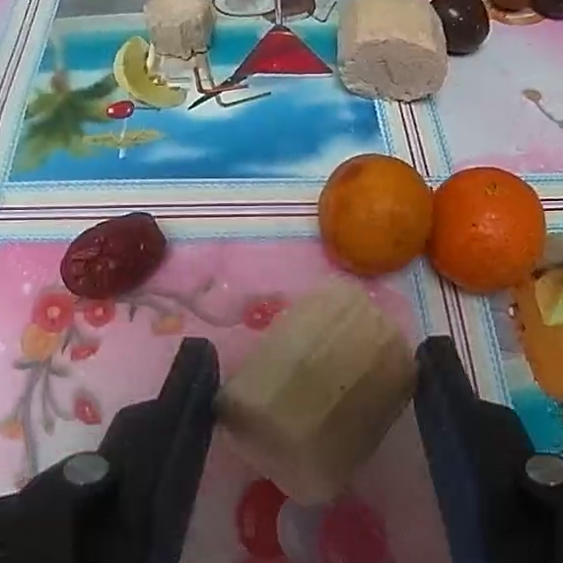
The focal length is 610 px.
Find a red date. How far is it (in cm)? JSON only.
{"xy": [113, 255], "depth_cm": 15.1}
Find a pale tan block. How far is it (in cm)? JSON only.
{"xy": [316, 400], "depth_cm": 9.9}
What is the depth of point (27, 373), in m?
0.141
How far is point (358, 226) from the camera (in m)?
0.152
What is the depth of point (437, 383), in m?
0.098
